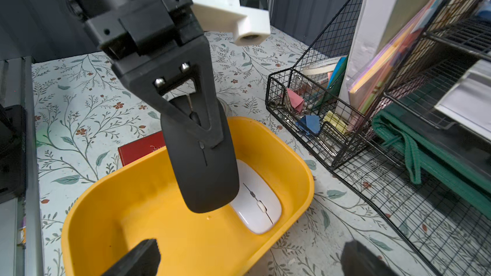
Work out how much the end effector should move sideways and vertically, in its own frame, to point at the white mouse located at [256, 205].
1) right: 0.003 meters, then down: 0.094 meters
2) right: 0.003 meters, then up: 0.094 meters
1
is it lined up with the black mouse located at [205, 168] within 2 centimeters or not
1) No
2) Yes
1
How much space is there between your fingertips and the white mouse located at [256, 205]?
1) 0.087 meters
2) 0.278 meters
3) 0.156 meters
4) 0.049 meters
3
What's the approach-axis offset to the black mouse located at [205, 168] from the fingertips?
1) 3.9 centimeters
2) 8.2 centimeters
2
